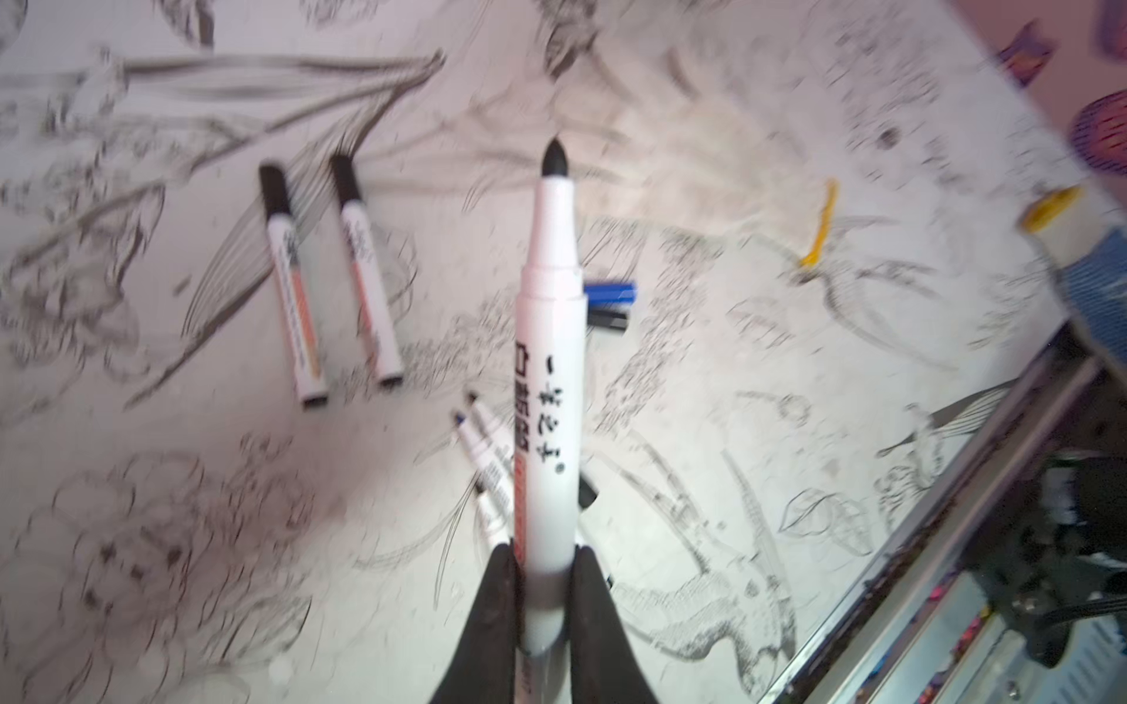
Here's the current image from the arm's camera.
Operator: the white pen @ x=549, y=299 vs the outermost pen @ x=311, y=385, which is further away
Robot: outermost pen
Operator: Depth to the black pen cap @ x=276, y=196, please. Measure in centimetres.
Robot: 22.3
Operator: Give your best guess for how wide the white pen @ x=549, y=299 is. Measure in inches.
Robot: 0.5
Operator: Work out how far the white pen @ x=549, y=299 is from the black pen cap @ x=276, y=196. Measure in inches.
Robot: 8.9
